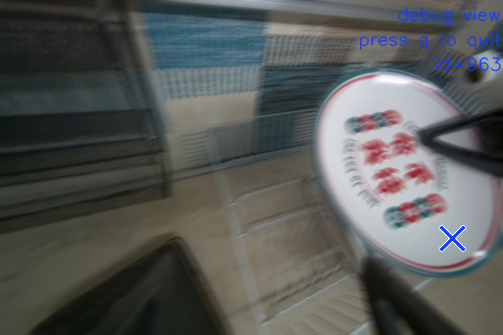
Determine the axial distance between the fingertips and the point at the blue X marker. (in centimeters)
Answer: 6.5 centimeters
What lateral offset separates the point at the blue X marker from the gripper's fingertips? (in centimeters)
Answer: right 17.2 centimeters
